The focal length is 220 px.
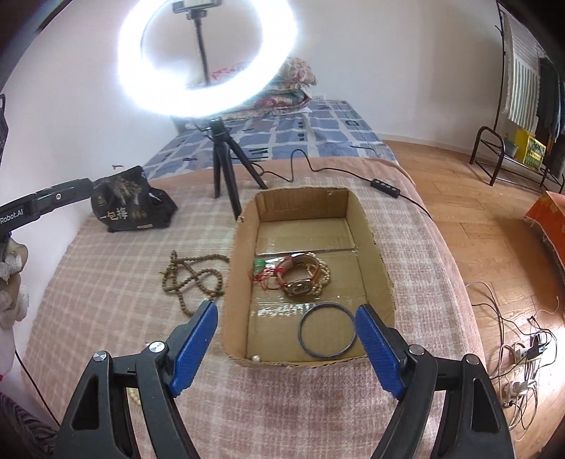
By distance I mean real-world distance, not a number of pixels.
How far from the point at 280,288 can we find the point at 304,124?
80.6 cm

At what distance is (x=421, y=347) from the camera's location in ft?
0.224

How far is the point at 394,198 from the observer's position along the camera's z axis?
1.346 feet

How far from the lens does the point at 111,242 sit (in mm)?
413

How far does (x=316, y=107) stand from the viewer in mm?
1087

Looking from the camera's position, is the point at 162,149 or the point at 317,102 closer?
the point at 162,149

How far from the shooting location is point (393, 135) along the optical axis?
4.653ft

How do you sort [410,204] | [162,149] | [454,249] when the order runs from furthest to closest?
[162,149] > [454,249] > [410,204]

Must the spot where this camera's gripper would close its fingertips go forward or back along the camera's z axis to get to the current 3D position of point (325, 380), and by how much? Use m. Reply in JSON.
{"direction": "forward", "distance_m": 0.079}

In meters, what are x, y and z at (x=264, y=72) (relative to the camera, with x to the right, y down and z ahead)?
(-0.028, -0.249, 0.238)

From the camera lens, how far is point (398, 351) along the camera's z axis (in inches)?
2.74

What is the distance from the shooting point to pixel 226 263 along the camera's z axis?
1.107ft

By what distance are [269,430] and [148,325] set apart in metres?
0.229

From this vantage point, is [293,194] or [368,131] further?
[368,131]

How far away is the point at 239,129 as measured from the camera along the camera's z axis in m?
0.867

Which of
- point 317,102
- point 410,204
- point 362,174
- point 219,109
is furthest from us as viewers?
point 317,102

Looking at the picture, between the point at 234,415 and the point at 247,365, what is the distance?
0.237ft

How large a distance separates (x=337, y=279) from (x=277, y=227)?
0.141 m

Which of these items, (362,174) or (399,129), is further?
(399,129)

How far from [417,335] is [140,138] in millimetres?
1149

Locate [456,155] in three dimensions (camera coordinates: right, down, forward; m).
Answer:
(1.454, -0.755, 1.279)

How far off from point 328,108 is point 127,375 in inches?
52.87

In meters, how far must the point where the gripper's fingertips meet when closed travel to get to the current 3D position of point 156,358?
0.082

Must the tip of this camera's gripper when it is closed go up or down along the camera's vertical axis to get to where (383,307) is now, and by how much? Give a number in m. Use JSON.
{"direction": "down", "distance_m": 0.032}

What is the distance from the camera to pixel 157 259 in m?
0.360

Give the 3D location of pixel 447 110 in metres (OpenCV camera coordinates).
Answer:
(1.325, -1.094, 1.114)

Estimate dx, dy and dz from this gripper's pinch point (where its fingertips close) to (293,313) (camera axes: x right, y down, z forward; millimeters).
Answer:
(11, 49, 136)
